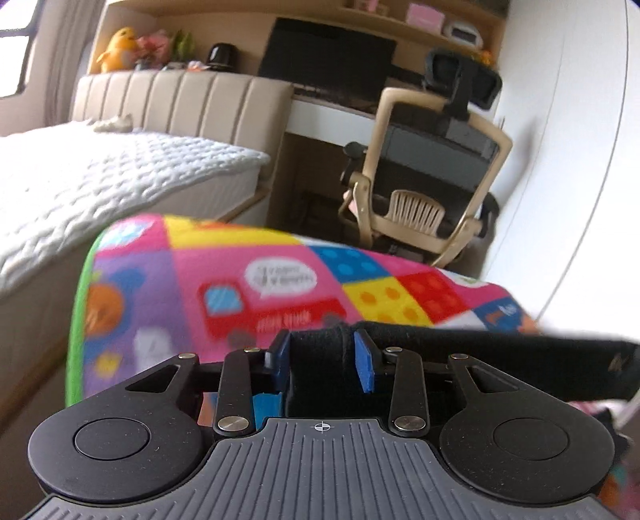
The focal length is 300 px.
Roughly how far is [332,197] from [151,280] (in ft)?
5.128

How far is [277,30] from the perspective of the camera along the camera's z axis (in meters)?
1.295

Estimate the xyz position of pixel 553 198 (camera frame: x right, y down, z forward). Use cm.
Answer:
(64.9, -18.3, 64.6)

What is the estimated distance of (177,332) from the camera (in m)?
0.241

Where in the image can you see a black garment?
(480, 356)

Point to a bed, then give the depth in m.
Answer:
(100, 180), 0.552 m

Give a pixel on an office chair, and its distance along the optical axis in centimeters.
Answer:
[432, 168], 94.8 centimeters

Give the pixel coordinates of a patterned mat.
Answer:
[280,280]

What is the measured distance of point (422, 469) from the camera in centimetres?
4.6

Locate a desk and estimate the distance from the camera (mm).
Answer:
(332, 116), 1170 mm

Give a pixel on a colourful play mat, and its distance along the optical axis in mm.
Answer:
(240, 280), 323 mm

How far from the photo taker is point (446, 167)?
0.925 meters

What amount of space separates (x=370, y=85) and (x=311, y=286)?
1.420 m

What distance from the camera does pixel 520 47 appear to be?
34.64 inches

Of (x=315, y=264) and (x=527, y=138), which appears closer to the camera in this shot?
(x=315, y=264)

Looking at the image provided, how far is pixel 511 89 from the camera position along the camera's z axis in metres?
0.987

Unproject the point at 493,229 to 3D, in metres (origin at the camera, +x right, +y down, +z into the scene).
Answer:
(0.649, -0.129, 1.010)

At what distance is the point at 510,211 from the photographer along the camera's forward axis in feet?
2.948

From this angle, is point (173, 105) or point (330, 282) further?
point (173, 105)

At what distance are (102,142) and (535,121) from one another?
1.606m

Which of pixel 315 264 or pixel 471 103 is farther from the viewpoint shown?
pixel 471 103

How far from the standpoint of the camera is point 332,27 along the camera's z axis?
4.176ft

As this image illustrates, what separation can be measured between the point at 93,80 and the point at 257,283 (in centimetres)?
183.7
